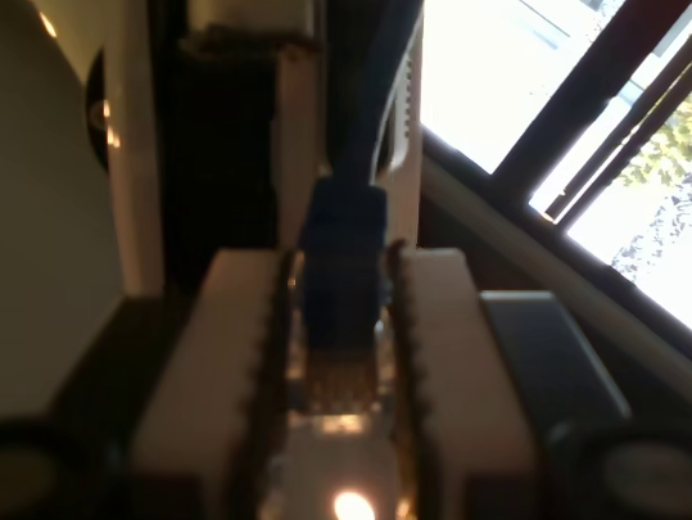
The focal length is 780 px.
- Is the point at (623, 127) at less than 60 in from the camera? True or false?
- false
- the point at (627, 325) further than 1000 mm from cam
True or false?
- true
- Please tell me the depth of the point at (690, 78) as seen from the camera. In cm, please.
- ~252.3 cm
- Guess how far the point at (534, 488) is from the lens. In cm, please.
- ~7.0 cm
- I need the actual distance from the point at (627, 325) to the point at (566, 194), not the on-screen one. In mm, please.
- ~446 mm
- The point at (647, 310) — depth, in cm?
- ~250.5 cm
